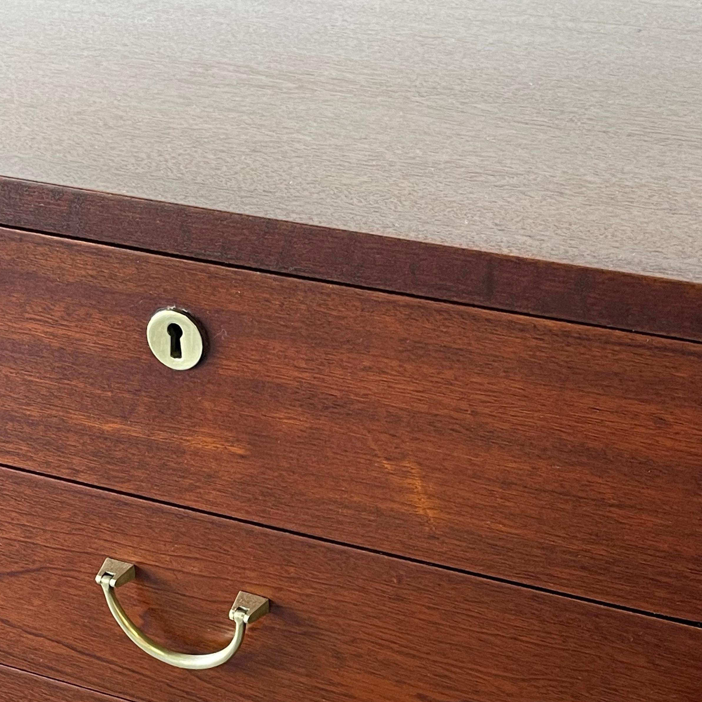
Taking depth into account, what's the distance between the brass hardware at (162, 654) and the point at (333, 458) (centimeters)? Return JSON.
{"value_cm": 15.0}

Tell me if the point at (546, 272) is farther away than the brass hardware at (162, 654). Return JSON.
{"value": false}

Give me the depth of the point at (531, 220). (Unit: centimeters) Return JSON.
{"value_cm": 88.1}

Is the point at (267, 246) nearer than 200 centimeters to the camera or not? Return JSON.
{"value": true}

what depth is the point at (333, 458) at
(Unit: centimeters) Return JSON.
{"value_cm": 92.0}

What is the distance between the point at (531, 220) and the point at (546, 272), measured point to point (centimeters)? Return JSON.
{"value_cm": 5.1}

